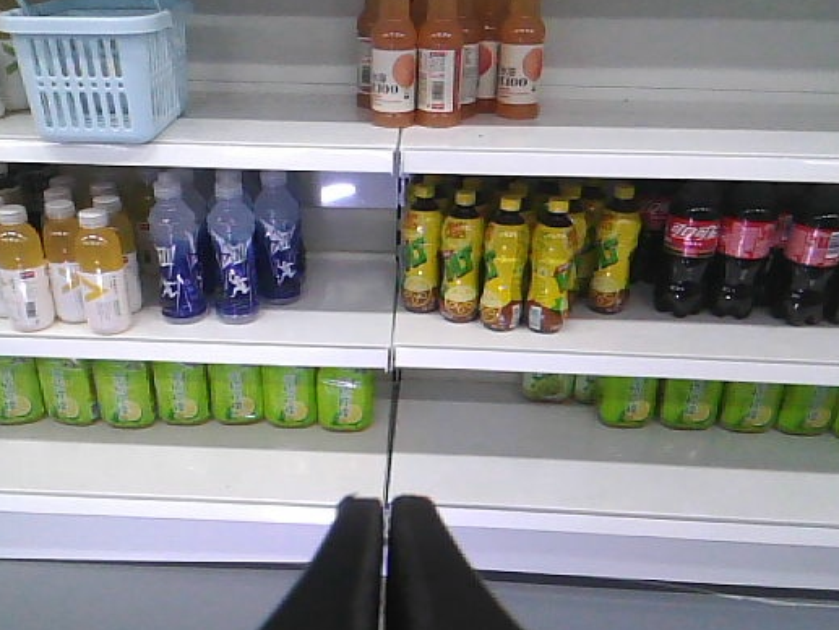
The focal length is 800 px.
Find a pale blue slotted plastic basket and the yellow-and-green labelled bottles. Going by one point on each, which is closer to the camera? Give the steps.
Pale blue slotted plastic basket: at (96, 80), depth ≈ 99.5 cm
Yellow-and-green labelled bottles: at (500, 258), depth ≈ 118.8 cm
Comparison: 99.5 < 118.8
Answer: pale blue slotted plastic basket
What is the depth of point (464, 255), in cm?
121.3
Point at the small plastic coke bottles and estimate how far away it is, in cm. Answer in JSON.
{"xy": [753, 252], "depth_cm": 122.7}
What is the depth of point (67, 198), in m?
1.220
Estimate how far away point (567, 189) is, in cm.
118.6
